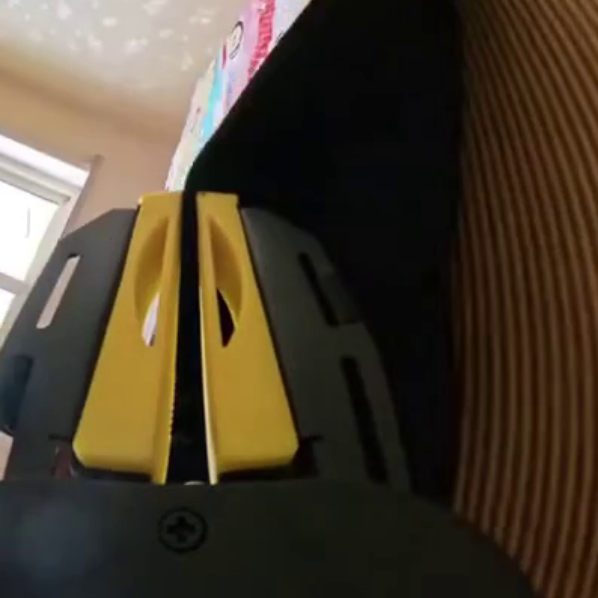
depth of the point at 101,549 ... 1.8 in
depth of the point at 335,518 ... 2.2 in
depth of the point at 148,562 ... 1.9 in
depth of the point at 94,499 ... 2.0 in
